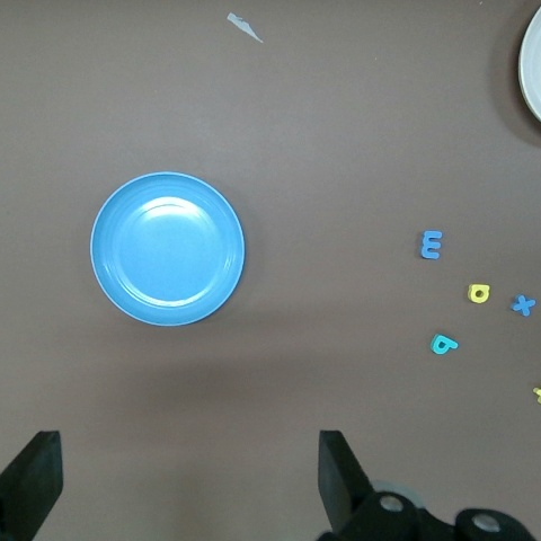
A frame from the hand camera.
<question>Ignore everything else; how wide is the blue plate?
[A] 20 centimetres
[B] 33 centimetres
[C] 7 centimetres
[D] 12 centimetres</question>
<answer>[A] 20 centimetres</answer>
